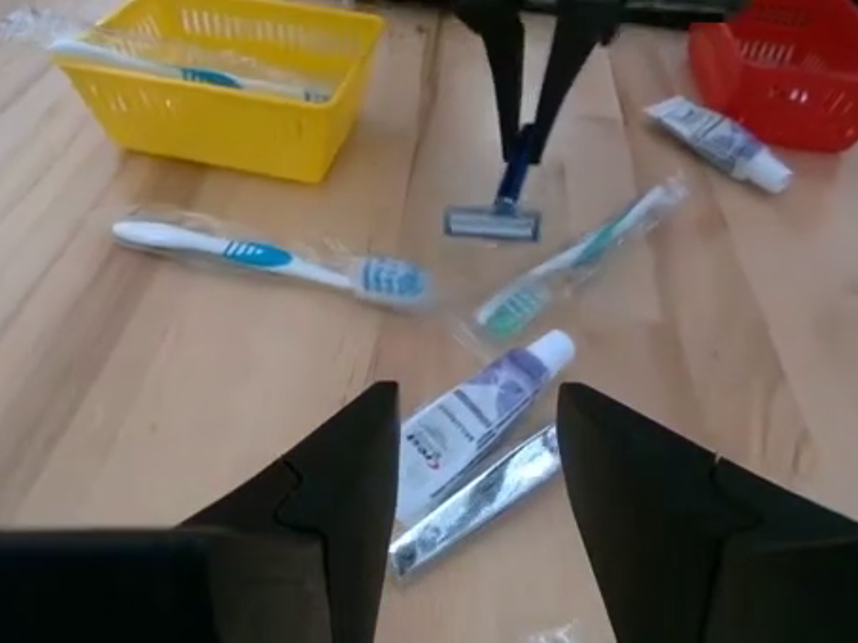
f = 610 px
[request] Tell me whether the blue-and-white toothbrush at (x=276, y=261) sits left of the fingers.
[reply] Yes
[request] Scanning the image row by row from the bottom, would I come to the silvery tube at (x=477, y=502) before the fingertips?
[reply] Yes
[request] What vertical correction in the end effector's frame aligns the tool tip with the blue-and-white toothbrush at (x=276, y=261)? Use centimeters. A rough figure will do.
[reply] 2 centimeters down
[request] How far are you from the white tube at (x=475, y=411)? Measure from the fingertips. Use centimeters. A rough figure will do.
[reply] 13 centimeters
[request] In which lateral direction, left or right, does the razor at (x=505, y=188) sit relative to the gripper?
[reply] Right
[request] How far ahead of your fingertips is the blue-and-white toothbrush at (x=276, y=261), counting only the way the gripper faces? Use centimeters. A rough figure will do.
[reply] 18 centimeters
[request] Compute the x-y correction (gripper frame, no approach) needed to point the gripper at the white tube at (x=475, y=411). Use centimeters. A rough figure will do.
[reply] 1 centimeter right; 6 centimeters down
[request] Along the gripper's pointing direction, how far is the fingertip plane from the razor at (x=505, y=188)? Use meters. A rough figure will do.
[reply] 0.22 meters
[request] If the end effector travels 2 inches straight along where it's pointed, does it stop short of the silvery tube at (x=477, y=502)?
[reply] Yes
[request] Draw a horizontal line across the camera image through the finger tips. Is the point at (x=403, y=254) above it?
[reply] Yes
